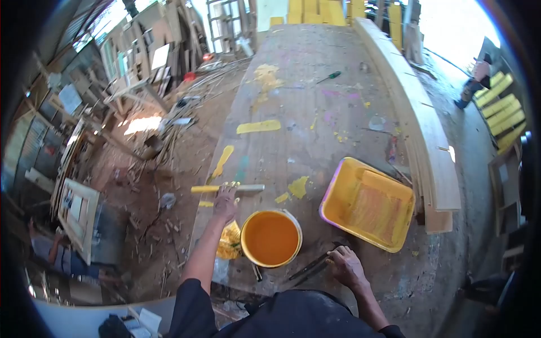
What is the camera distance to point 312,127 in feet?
2.678

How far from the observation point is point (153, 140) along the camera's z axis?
6.833 feet

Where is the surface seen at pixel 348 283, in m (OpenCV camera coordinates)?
(0.225, 0.301, 0.377)

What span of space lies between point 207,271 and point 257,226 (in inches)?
10.17

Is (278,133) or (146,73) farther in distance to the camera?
(146,73)

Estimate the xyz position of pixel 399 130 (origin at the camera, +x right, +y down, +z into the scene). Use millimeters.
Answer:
(719, -252, 728)

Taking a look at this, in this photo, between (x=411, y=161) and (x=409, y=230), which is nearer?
(x=409, y=230)

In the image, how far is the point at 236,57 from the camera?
8.296 ft

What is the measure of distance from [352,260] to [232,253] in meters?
0.448

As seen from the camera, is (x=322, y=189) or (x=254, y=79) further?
(x=254, y=79)

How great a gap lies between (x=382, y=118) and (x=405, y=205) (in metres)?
0.499

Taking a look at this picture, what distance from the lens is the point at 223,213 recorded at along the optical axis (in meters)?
0.559

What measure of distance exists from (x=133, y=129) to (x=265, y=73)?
2.860m

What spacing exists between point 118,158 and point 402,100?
3.748m

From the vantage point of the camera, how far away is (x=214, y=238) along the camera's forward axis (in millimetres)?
473

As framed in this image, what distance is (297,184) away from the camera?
72.6 cm

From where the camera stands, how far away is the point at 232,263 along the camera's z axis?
0.636 metres

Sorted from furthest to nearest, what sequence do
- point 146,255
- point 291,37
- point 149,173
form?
point 149,173 → point 146,255 → point 291,37

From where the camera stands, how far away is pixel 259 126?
866 millimetres

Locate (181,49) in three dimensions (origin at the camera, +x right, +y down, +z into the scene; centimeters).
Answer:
(-165.4, -240.5, 232.9)

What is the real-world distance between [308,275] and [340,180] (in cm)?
40.3

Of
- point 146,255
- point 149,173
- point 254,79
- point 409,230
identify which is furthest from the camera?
point 149,173

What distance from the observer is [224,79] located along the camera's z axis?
2.262m
